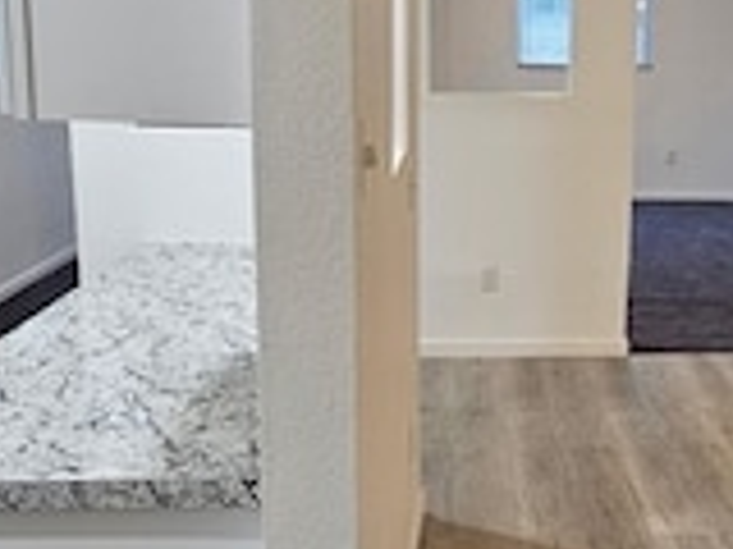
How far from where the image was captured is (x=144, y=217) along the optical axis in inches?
161

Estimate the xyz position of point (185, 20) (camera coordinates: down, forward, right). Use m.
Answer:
(-0.31, 1.51, -0.20)

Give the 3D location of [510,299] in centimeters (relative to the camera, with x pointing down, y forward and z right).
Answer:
(11, 529, 68)

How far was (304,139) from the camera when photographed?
141cm

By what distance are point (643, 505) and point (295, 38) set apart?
8.47 feet

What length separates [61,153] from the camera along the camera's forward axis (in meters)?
7.55

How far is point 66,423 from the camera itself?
188 cm

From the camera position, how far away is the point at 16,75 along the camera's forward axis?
62.8 inches

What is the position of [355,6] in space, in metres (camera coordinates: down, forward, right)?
(-0.31, 1.40, 0.00)

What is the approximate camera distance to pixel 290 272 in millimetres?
1447

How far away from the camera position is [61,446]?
1.79 metres

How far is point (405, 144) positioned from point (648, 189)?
24.5ft

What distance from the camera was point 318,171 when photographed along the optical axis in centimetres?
142

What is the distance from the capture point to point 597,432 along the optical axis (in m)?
4.25

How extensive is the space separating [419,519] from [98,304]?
4.19 feet
